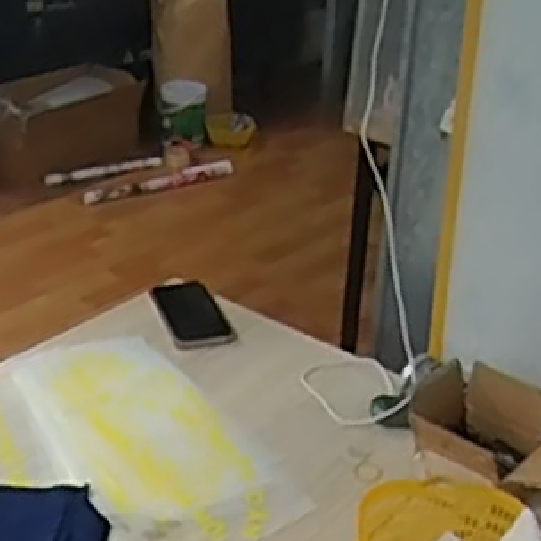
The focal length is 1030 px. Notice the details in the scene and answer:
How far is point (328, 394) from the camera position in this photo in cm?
127.0

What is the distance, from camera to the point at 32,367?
4.129 ft

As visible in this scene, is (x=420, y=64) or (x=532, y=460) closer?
(x=532, y=460)

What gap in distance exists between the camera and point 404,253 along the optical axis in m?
1.47

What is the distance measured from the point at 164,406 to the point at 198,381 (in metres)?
0.07

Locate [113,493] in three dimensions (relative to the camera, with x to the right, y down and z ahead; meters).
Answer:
(-0.159, 0.226, 1.068)

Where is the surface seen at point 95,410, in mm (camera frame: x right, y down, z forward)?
(-199, 158, 1195)

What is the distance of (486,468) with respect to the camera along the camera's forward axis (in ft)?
3.34

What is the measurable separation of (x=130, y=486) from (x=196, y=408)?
156 mm

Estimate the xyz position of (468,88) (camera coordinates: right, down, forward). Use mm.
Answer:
(214, -197, 1104)

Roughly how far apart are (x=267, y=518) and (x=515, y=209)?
47.6 centimetres

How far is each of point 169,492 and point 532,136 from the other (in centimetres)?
55.5

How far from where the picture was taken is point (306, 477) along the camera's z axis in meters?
1.12

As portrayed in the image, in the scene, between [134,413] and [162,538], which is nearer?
[162,538]

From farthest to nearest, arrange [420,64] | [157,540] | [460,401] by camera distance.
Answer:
1. [420,64]
2. [460,401]
3. [157,540]

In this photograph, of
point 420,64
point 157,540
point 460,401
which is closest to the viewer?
point 157,540

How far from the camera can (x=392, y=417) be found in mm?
1189

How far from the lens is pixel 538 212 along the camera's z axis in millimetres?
1229

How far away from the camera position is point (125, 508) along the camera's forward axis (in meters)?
1.05

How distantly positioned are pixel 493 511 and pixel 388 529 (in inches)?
4.05

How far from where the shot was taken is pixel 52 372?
1.25 metres

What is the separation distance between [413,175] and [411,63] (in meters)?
0.16
